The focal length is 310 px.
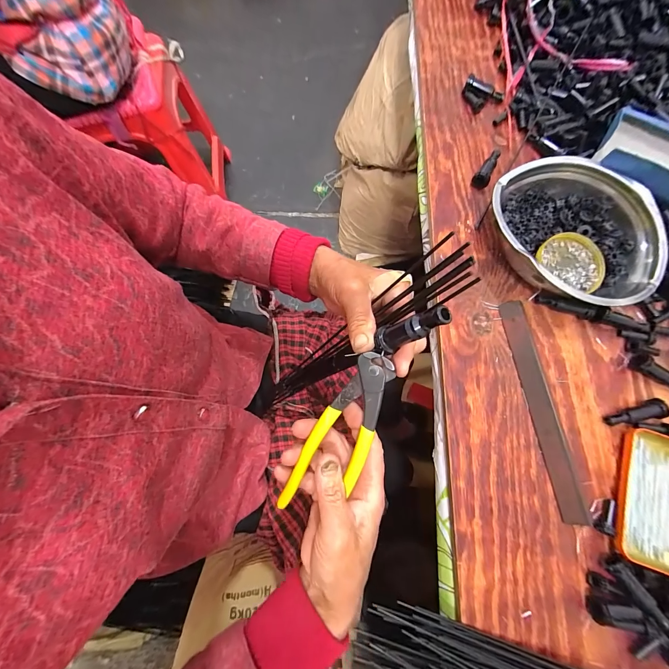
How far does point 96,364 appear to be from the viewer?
18.0 cm

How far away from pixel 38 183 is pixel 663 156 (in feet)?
2.258

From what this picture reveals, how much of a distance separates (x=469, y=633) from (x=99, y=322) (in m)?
0.452

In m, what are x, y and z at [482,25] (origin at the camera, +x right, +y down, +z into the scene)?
(0.274, -0.572, 0.570)

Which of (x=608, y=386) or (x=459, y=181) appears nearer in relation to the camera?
(x=608, y=386)

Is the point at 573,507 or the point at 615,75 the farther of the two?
the point at 615,75

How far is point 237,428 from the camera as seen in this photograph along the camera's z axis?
0.395 m

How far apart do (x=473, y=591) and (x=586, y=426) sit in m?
0.239

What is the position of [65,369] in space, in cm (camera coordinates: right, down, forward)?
(-14.2, 1.9, 16.4)

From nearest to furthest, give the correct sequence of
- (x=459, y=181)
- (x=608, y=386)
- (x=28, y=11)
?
(x=608, y=386), (x=459, y=181), (x=28, y=11)

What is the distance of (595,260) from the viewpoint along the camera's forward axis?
41.4 centimetres

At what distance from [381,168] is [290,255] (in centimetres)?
76.5

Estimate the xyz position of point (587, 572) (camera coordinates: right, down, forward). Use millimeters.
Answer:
(282, 266, 347)

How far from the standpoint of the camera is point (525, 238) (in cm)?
43.1

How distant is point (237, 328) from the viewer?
48.5 centimetres

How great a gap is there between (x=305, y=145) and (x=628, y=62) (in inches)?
54.41

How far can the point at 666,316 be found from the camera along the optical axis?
422 mm

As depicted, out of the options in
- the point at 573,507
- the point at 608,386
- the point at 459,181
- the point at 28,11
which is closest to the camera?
the point at 573,507

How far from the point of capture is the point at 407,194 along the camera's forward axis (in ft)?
3.040

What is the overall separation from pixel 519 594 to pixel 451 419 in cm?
19.6

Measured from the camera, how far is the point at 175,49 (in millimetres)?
964

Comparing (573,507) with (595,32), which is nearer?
(573,507)

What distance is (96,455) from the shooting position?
17.8 centimetres
